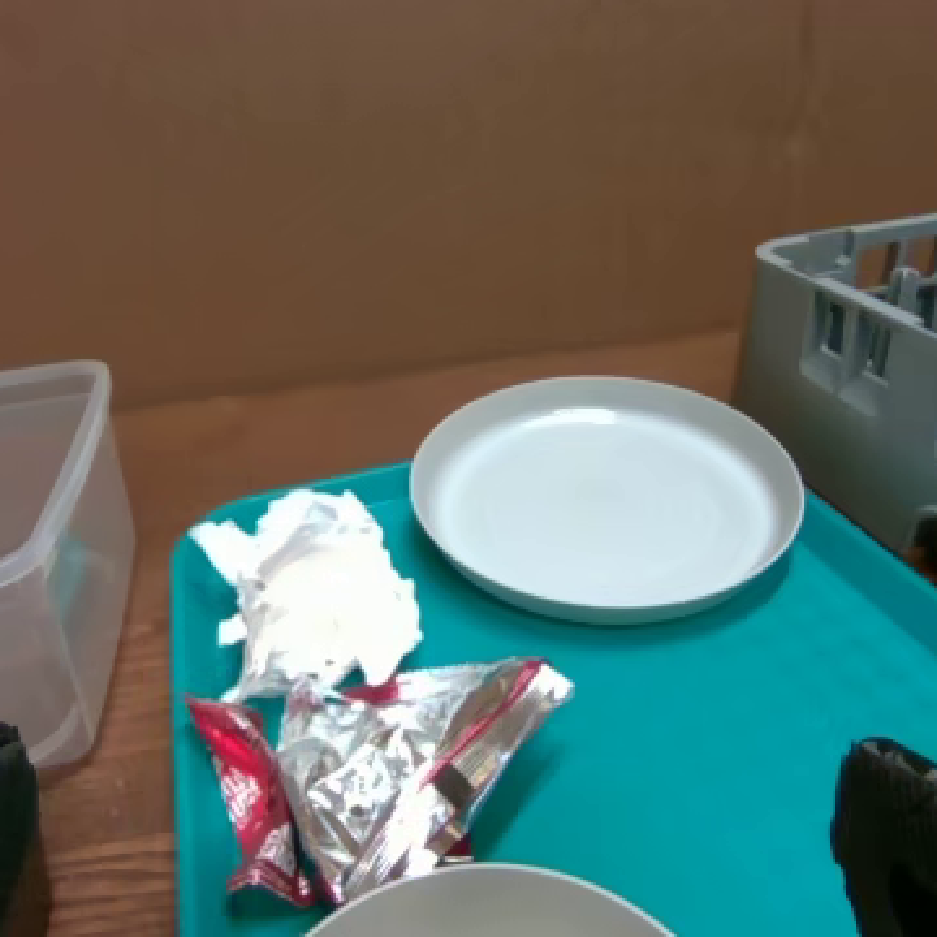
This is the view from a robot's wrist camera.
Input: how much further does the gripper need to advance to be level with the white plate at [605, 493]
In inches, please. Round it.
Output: 13 in from the fingertips.
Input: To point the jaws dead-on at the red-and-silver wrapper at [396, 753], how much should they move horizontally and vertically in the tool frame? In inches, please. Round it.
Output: Go 1 in left and 5 in down.
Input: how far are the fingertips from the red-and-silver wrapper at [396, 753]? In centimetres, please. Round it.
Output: The red-and-silver wrapper at [396, 753] is 19 cm away.
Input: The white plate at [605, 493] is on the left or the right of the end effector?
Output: Right, that's it.
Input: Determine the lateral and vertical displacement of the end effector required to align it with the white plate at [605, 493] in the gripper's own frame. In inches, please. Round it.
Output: Move the gripper 3 in right and 5 in down.
